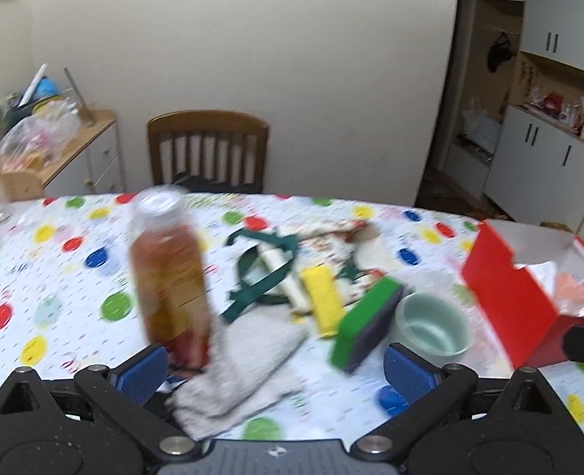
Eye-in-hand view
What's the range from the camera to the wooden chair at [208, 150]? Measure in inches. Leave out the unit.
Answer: 48.1
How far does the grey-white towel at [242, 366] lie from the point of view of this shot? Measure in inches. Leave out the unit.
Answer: 11.9
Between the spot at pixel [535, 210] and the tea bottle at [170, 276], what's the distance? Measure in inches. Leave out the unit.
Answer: 97.6
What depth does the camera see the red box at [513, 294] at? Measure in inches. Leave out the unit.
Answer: 14.9
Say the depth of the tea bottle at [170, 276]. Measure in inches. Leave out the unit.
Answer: 9.6
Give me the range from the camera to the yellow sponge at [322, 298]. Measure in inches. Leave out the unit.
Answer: 15.6
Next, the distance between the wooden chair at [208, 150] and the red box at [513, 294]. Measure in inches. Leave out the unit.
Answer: 44.1
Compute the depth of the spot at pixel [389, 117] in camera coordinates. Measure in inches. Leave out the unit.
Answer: 50.1
